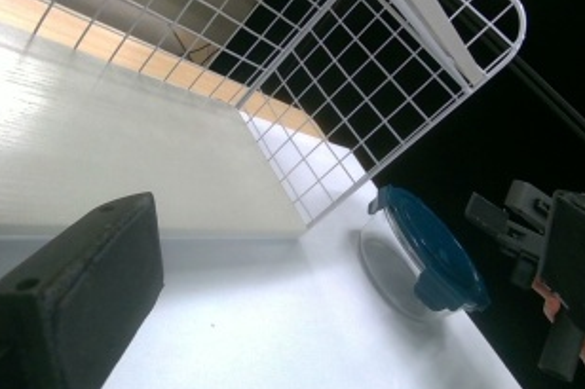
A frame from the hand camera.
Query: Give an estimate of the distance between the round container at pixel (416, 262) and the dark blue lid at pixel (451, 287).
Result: Roughly 3.9 centimeters
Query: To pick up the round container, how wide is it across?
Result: Roughly 13.2 centimeters
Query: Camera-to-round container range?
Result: Roughly 38.9 centimeters
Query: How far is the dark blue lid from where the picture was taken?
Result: Roughly 38.6 centimeters
